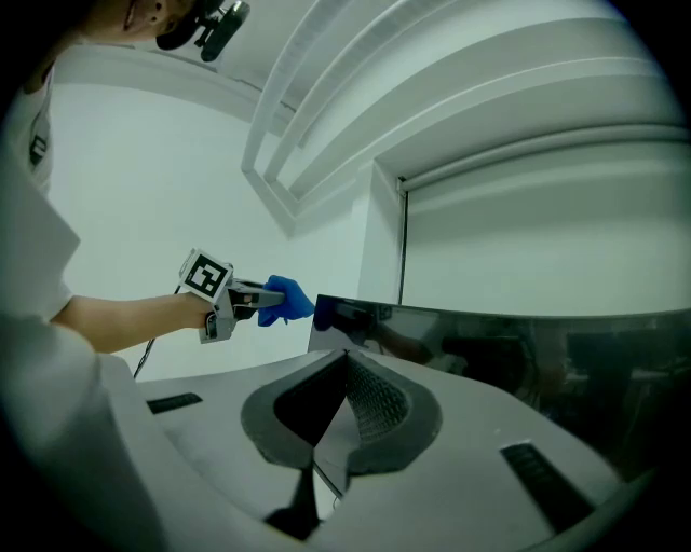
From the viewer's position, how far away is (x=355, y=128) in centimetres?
62.2

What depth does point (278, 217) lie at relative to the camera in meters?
1.123

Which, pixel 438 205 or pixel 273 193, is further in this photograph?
pixel 273 193

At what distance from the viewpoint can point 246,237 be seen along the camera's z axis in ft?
3.145

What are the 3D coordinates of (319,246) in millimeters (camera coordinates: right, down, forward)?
(-149, -142, 811)

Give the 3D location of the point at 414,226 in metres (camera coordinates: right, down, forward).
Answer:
(0.271, -0.197, 0.635)

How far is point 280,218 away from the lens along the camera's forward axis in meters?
1.134

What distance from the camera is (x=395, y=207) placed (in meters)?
0.667

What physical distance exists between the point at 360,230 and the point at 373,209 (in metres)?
0.096

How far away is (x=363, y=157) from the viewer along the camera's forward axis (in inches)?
26.02

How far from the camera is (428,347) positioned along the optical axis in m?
0.151

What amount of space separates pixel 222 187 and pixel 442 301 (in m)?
1.368

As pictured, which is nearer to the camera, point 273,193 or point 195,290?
point 195,290

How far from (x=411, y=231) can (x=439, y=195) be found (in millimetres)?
184

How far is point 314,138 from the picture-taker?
0.966 metres

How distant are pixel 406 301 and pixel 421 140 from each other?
0.605 m

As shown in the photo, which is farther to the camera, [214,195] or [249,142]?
[214,195]

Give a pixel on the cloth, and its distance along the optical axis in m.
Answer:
[283, 300], 0.331 m
